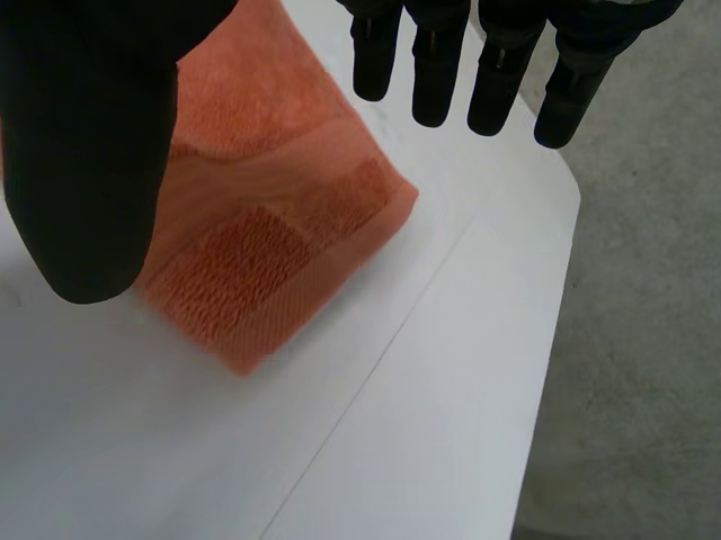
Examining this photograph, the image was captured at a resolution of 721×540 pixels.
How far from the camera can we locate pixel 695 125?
0.561 m

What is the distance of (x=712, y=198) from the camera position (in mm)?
591

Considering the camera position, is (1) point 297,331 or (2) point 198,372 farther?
(1) point 297,331

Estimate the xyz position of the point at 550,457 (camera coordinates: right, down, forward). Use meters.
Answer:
(0.429, 0.424, 0.976)

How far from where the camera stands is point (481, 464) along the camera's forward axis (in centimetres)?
25.2

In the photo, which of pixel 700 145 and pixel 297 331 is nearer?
pixel 297 331

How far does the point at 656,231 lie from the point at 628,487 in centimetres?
59.2

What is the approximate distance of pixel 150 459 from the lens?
14.9cm

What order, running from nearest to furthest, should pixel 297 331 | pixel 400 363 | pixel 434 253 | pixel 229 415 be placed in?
pixel 229 415 → pixel 297 331 → pixel 400 363 → pixel 434 253

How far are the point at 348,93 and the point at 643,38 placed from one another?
455 mm

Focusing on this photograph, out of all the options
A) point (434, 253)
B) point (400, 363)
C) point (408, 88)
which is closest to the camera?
point (400, 363)

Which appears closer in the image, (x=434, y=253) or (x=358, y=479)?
(x=358, y=479)

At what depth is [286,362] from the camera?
196 mm

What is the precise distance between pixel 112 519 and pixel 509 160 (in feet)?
1.526

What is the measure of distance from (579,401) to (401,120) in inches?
29.42

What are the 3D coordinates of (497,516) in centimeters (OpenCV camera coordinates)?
(7.9, 14.1, 24.7)

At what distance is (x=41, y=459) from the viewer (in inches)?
5.18

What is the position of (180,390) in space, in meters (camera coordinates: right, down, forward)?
(-0.065, 0.046, 0.164)

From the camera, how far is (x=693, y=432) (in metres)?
0.776

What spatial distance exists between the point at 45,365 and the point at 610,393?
90.7 centimetres

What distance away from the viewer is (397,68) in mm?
382

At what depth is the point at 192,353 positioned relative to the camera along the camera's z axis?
17.1 centimetres

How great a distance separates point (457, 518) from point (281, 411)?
0.382 feet
